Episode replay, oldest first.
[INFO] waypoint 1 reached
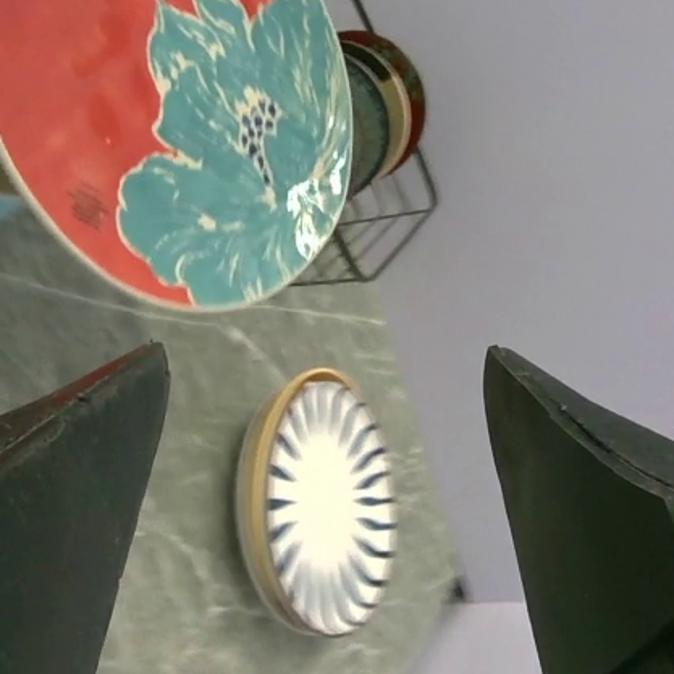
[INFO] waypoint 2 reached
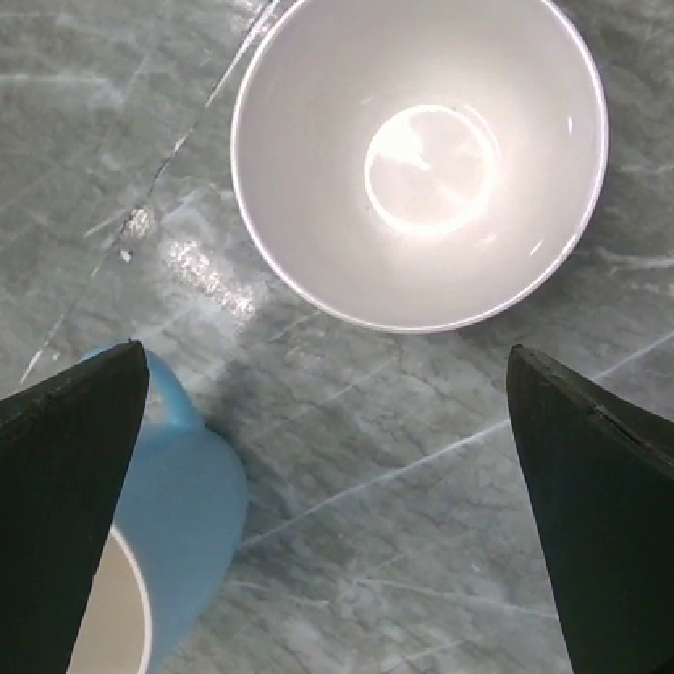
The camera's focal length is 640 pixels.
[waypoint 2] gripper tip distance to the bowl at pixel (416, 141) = 12 cm.
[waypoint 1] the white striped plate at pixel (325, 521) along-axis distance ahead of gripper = 10 cm.
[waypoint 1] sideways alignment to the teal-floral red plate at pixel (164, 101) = 8 cm left.
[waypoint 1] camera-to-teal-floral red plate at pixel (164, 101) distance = 30 cm.
